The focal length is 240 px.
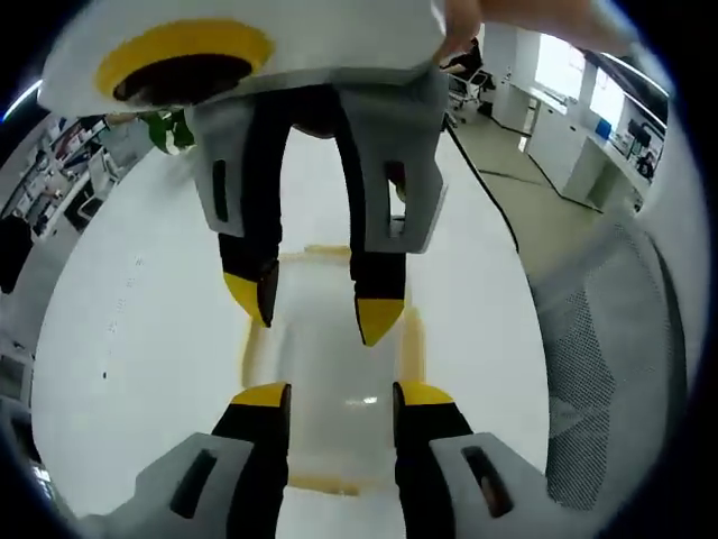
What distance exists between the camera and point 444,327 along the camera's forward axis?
0.225m

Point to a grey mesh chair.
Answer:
(606, 337)

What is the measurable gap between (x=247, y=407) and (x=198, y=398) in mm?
186

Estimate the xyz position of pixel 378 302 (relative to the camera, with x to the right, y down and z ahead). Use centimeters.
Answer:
(1.1, 1.3, 10.1)

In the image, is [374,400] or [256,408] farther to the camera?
[374,400]

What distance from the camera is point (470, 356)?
20.6 centimetres

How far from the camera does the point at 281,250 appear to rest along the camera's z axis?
0.291m

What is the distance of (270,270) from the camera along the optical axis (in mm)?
114

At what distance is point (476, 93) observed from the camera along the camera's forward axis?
2.392 meters

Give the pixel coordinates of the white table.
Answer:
[135,337]

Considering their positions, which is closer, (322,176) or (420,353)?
(420,353)

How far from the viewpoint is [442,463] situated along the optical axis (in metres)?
0.046

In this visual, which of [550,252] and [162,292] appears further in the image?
[550,252]

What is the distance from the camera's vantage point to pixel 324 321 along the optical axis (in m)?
0.236

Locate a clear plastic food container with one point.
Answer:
(325, 377)

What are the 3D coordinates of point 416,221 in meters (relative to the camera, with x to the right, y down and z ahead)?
(0.021, -0.017, 0.077)

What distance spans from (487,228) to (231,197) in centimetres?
32.5

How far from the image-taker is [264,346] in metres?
0.222

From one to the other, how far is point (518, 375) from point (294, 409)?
22.7 cm

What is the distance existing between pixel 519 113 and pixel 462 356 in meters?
3.673

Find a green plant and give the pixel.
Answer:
(169, 129)
